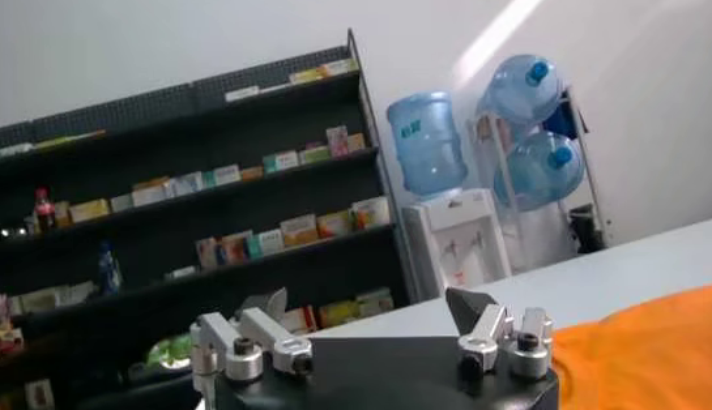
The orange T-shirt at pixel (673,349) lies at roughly 1 foot from the camera.
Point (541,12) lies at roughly 7 feet from the camera.
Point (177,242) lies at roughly 6 feet from the camera.
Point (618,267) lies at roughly 2 feet from the camera.
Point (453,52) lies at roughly 7 feet from the camera.
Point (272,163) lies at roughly 6 feet from the camera.
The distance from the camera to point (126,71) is 6 feet.
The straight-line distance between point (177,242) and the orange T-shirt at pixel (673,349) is 6 feet.
